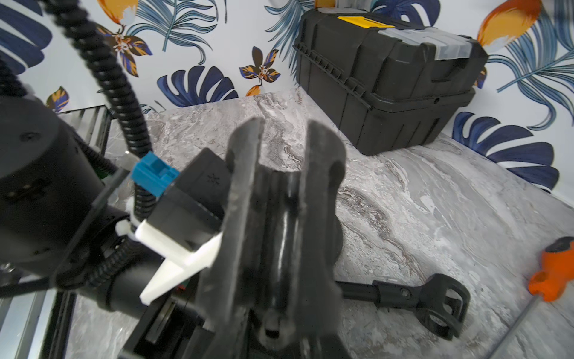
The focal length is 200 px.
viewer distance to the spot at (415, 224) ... 11.5 inches.
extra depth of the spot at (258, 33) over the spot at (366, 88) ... 8.2 inches.
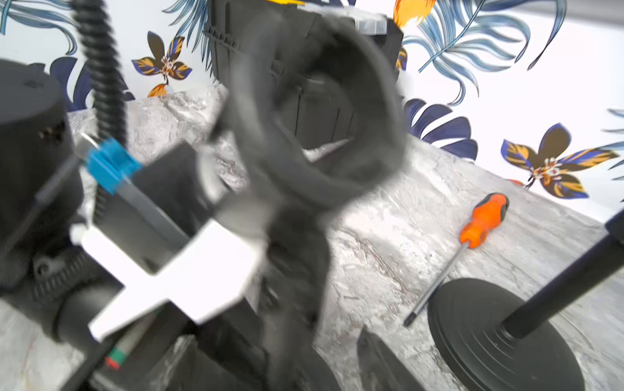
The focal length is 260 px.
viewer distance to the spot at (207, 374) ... 4.6 inches.
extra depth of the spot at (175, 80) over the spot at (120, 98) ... 20.8 inches.
